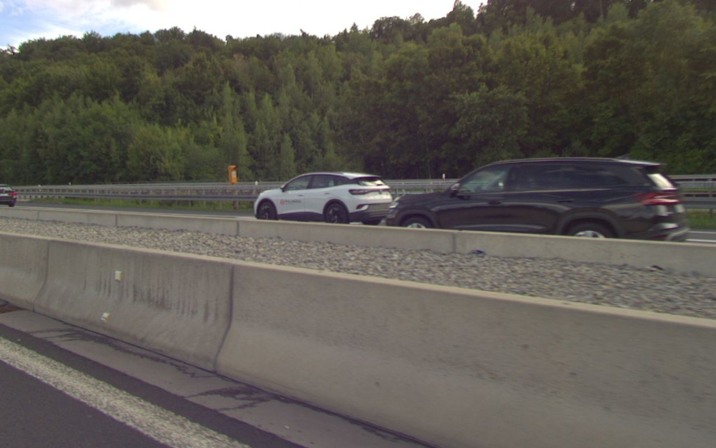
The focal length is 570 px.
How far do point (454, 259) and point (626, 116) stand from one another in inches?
1846

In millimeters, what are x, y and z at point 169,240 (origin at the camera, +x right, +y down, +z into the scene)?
(-2665, 230, 7896)

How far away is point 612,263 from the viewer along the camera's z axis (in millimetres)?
5248

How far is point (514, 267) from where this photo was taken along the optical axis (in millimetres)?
5153

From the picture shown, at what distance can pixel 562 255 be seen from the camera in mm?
5550

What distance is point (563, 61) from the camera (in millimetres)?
50002

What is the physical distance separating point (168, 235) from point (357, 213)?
7.51 meters

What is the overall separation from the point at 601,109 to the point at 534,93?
5155 millimetres

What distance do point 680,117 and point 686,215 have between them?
39.7m

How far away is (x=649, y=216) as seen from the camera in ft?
26.5

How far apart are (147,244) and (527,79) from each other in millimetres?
50185

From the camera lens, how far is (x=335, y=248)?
669 centimetres

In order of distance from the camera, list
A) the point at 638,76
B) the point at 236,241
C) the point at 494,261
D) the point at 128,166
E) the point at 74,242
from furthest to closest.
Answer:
the point at 128,166, the point at 638,76, the point at 74,242, the point at 236,241, the point at 494,261

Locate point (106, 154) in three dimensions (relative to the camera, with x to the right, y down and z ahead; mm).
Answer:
(-34857, -9345, 75779)

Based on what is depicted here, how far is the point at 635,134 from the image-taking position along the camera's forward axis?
4795 cm

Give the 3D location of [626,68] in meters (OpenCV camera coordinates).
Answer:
(20.01, -11.37, 44.53)

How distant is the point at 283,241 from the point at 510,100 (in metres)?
38.5

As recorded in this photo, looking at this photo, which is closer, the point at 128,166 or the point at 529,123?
the point at 529,123

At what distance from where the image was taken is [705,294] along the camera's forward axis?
417cm

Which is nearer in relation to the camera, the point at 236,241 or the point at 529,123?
the point at 236,241

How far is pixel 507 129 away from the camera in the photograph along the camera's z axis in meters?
47.2

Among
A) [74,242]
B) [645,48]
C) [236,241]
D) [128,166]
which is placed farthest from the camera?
[128,166]
